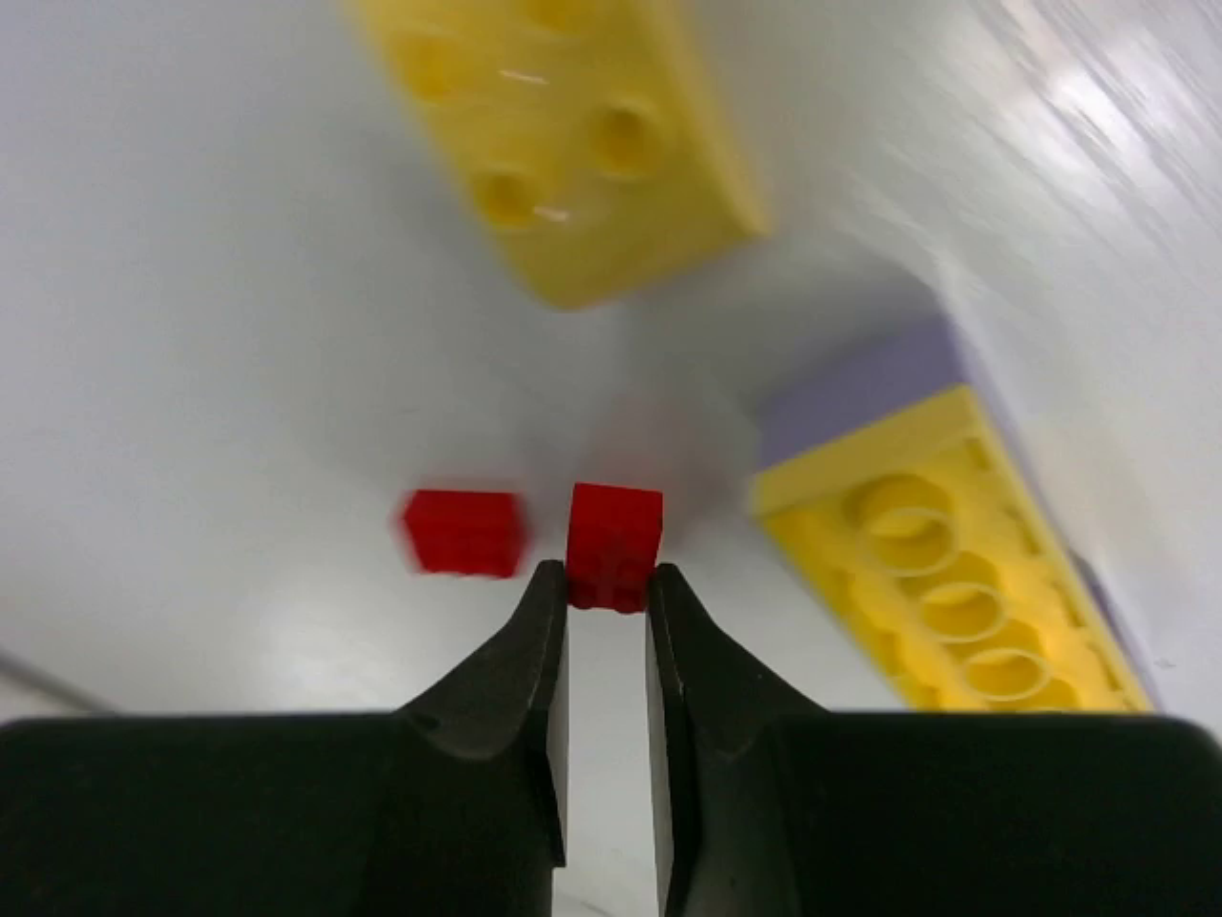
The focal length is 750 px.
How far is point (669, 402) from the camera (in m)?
0.13
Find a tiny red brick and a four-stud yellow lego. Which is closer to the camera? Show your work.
Tiny red brick: at (613, 520), depth: about 12.8 cm
Four-stud yellow lego: at (566, 109), depth: about 8.5 cm
Compare the depths: 8.5 < 12.8
Closer: four-stud yellow lego
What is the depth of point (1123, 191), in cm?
9.8
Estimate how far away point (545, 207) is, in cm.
9.3
